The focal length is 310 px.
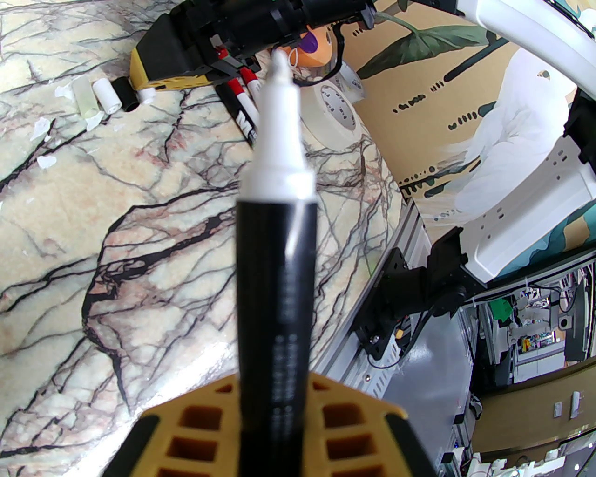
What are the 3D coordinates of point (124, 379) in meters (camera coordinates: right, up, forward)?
(-0.095, -0.098, 0.166)

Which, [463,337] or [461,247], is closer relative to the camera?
[461,247]

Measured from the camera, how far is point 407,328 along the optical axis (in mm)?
443

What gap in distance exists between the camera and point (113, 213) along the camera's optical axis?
0.20 m

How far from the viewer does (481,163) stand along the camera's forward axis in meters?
0.52

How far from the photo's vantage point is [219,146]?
0.955 feet

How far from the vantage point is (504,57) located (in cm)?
39.3

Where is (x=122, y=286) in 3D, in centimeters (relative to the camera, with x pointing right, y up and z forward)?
(-10.0, -3.9, 18.9)

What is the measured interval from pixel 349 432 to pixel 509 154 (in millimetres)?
667

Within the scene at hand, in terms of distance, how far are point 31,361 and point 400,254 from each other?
1.652ft

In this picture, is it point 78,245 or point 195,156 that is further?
point 195,156

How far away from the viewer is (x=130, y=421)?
0.16 meters

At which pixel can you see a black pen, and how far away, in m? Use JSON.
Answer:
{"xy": [274, 261], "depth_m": 0.047}

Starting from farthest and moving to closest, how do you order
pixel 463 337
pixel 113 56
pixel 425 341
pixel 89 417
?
pixel 463 337
pixel 425 341
pixel 113 56
pixel 89 417

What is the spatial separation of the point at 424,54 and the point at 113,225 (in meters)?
0.62

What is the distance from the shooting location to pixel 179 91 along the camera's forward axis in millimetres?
277

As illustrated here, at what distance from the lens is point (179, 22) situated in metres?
0.19

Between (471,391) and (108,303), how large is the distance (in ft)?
10.96
